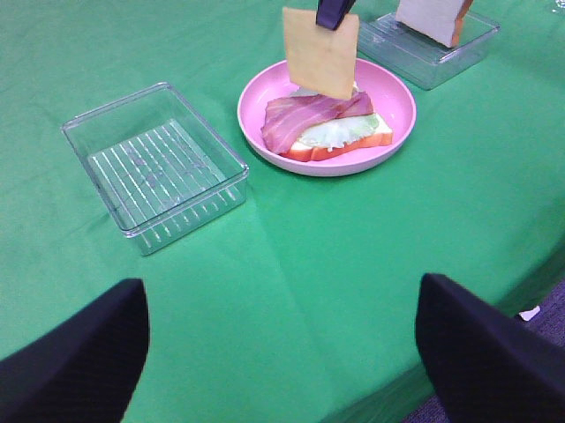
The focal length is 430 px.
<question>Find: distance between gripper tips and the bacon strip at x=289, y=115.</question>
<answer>40.4 centimetres</answer>
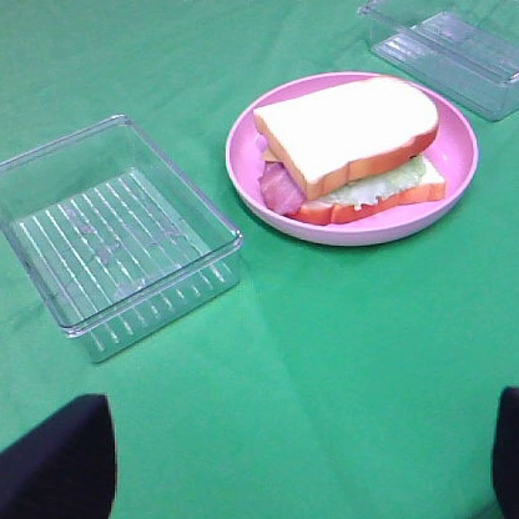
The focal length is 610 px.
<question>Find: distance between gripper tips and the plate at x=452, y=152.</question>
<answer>44.5 centimetres</answer>
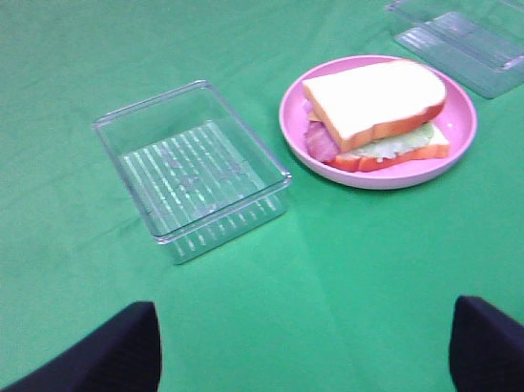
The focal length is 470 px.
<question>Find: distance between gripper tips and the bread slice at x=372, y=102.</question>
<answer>39.2 centimetres</answer>
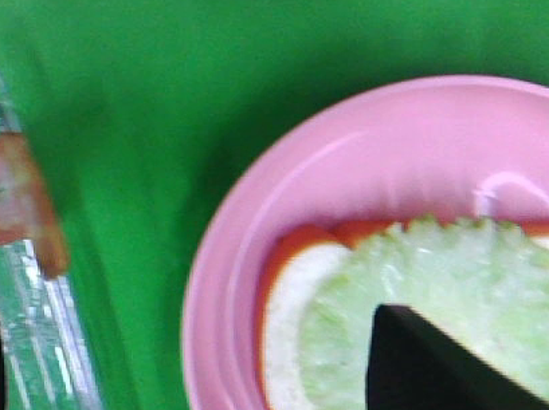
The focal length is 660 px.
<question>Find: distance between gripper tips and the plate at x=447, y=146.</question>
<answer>18.3 centimetres</answer>
